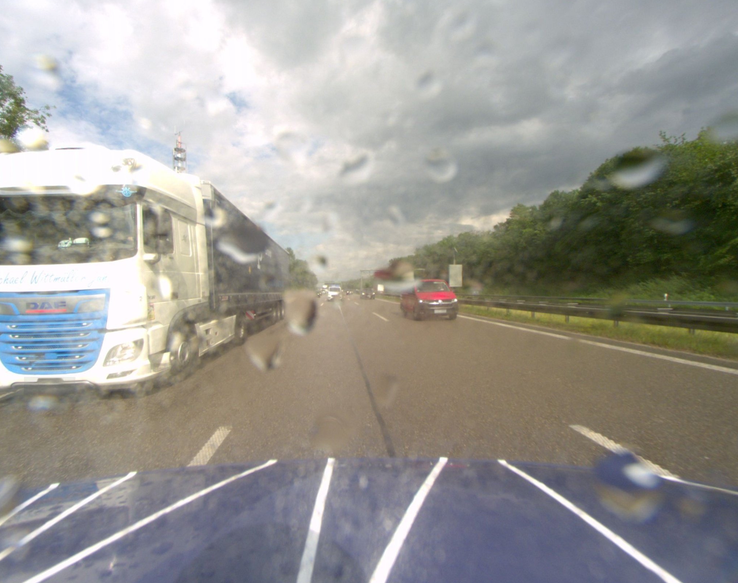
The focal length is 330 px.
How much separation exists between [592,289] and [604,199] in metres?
11.4

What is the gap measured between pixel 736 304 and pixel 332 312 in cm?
2830

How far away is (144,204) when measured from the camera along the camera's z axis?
458 centimetres

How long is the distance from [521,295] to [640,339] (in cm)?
5287

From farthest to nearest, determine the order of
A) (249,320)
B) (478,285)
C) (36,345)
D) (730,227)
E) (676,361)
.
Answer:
(478,285), (730,227), (249,320), (676,361), (36,345)

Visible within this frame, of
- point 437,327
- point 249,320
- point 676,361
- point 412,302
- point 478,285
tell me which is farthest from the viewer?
point 478,285

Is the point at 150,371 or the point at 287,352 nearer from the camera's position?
the point at 150,371

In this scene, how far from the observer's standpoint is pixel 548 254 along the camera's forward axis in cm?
5963

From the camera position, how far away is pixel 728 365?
7.09 meters

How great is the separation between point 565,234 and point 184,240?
63.2 m

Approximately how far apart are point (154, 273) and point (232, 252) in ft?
13.3

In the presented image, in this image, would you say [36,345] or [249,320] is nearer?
[36,345]

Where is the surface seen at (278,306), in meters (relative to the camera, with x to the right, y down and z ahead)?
(-4.61, 0.76, 15.87)

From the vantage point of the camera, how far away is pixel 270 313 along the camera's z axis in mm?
14090

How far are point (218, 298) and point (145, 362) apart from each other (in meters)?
2.98

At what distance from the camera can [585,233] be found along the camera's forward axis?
51409 millimetres

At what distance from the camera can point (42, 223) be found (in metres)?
4.25

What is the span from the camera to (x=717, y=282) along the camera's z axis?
33.0m

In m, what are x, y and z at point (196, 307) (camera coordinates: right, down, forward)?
(-3.44, 0.33, 6.16)

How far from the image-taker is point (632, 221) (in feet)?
131

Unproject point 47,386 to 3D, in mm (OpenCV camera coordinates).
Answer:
(-4440, 1303, 4056)

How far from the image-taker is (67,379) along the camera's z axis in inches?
162

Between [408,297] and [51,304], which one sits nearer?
[51,304]
